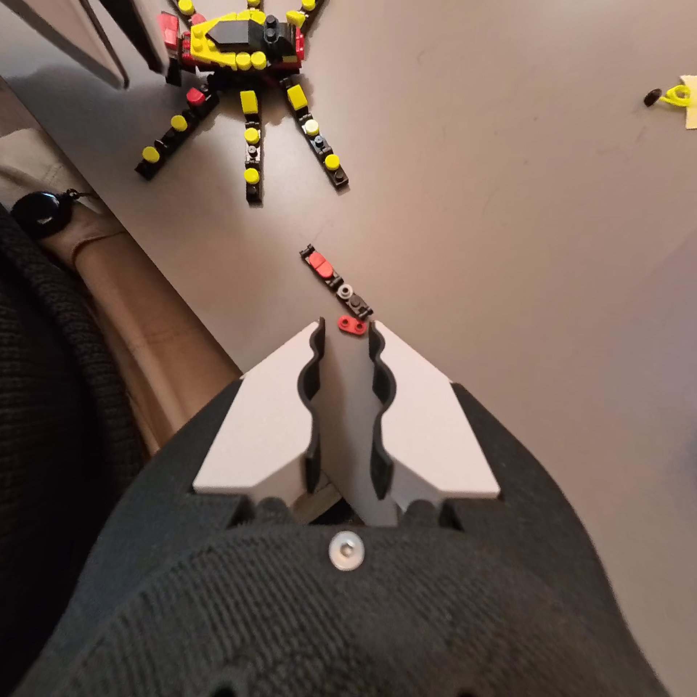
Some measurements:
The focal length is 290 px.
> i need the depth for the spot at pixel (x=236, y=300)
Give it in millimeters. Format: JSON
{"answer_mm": 163}
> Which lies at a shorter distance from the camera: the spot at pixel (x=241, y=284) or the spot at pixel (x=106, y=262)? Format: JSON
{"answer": "spot at pixel (x=241, y=284)"}
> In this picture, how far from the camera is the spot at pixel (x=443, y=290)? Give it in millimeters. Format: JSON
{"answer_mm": 164}
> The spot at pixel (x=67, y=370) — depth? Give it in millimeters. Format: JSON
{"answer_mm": 153}
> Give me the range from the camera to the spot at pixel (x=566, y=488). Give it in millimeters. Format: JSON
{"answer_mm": 153}
